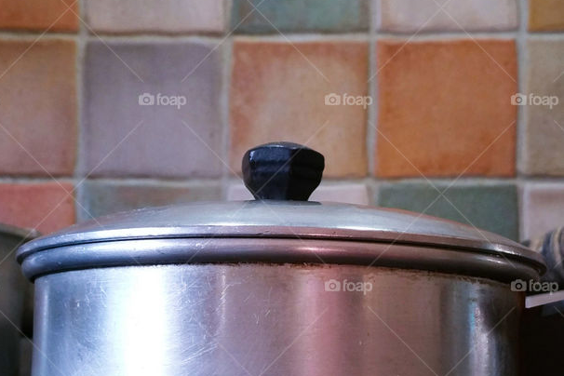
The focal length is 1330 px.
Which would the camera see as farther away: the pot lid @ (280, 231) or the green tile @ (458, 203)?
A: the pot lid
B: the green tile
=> B: the green tile
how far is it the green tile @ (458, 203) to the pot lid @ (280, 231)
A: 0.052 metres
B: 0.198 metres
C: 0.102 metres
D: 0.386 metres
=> D: 0.386 metres
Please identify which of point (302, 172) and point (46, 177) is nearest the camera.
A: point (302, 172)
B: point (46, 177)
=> A: point (302, 172)
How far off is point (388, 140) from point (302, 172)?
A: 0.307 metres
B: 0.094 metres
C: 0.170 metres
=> A: 0.307 metres
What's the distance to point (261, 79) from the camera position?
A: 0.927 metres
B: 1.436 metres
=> A: 0.927 metres
